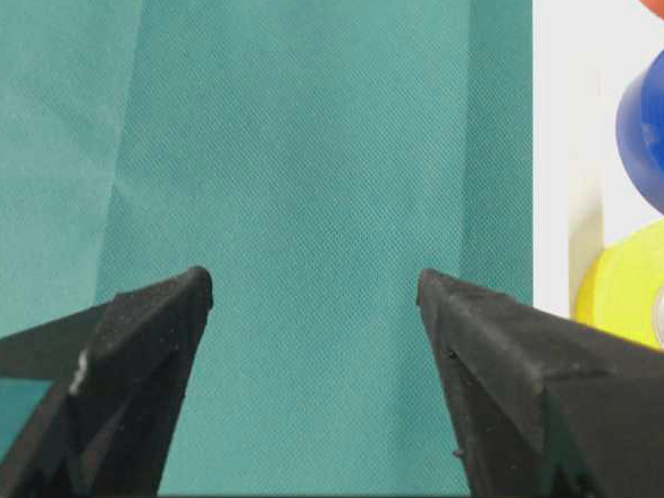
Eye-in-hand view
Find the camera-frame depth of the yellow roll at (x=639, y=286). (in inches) 9.9 inches
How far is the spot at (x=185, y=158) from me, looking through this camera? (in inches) 10.4 inches
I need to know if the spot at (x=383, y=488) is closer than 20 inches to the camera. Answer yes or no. yes
